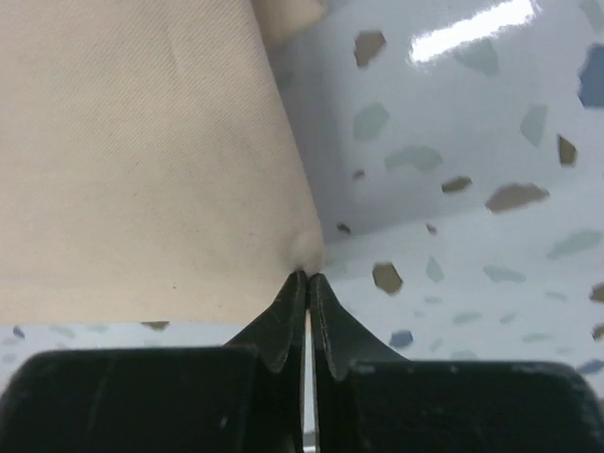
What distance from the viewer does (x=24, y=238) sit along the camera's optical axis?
0.181m

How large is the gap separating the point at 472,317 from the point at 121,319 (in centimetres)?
18.0

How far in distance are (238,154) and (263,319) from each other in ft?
0.208

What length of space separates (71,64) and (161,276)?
0.313 feet

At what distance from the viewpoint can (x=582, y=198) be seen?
0.451 ft

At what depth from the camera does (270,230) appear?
15.5 centimetres

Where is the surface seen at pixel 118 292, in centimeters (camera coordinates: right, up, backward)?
(-9.2, -3.3, -19.7)

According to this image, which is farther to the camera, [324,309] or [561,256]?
[561,256]

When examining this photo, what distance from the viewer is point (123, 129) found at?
0.137m

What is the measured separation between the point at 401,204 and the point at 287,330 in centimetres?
7.9

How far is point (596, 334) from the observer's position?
0.592ft

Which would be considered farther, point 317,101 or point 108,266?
point 108,266

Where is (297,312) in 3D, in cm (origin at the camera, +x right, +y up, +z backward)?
(-0.1, -2.2, -10.2)

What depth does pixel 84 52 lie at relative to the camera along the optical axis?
0.123 meters

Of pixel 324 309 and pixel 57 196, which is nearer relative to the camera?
pixel 324 309

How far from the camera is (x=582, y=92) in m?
0.116

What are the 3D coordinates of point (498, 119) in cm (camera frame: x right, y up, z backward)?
(6.3, 3.4, -12.4)

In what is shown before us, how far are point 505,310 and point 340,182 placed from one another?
102mm

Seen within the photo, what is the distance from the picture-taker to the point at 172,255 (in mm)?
175

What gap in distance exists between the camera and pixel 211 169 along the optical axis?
0.465ft

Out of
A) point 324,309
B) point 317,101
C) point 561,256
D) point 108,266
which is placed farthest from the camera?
point 108,266

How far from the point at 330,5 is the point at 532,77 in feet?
0.208

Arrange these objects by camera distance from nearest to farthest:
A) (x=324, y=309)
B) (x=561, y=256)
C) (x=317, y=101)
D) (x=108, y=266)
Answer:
(x=324, y=309) → (x=317, y=101) → (x=561, y=256) → (x=108, y=266)
